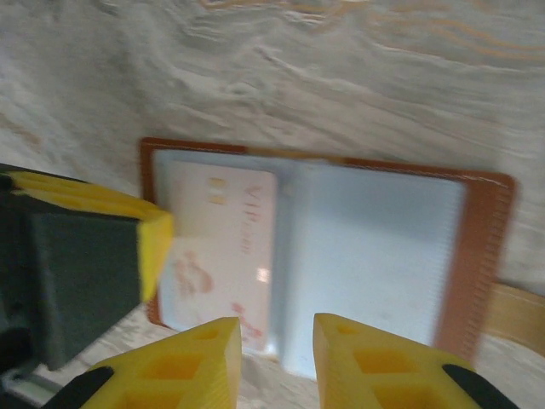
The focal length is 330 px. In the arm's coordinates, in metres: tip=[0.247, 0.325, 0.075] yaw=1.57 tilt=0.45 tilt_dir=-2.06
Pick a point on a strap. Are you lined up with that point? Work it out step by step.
Strap: pixel (520, 315)
Where the gripper would land: (328, 255)
Offset right in the picture ≈ 0.074 m
Offset up in the picture ≈ -0.015 m
Picture right, in the arm's axes = (cos(yaw), sin(yaw)) = (cos(1.57), sin(1.57)) = (0.001, 1.000)
Picture up, in the arm's axes = (-sin(yaw), cos(yaw)) = (-1.000, 0.001)
Move = offset right × picture right + offset up × picture up = 0.074 × (0.001, 1.000) + (-0.015) × (-1.000, 0.001) = (0.015, 0.074) m
New position = tip + move = (0.247, 0.325) + (0.015, 0.074) = (0.262, 0.399) m
Distance to move = √(0.015² + 0.074²) = 0.076 m
Lined up (within 0.02 m)? 0.076 ≥ 0.02, so no
